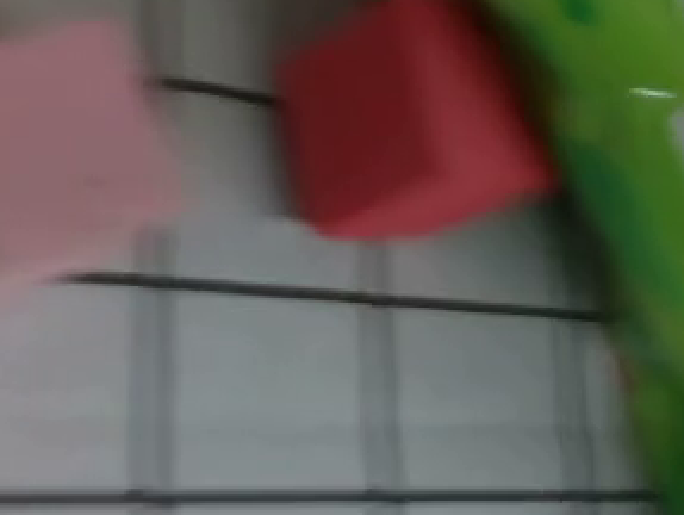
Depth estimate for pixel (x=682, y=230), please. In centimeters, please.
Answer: approximately 28.0 centimeters
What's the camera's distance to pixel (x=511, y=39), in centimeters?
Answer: approximately 29.0 centimeters
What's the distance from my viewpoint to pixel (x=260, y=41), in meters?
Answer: approximately 0.315 meters
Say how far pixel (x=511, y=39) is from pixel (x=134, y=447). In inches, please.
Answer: approximately 4.3 inches
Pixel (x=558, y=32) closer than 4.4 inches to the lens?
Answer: nope
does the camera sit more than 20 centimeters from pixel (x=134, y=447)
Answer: yep
